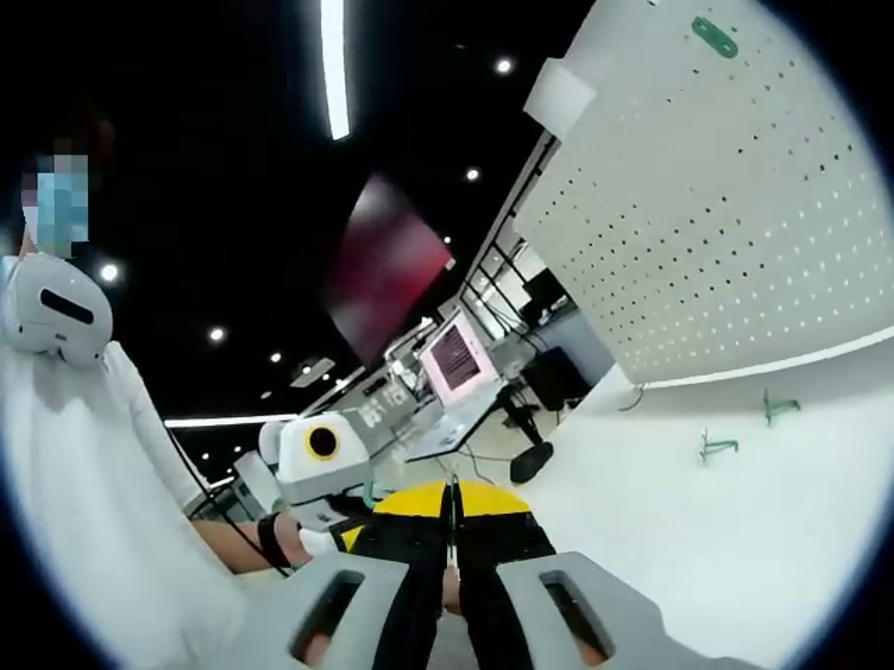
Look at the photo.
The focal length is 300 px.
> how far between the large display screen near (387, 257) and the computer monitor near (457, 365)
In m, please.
approx. 0.380 m
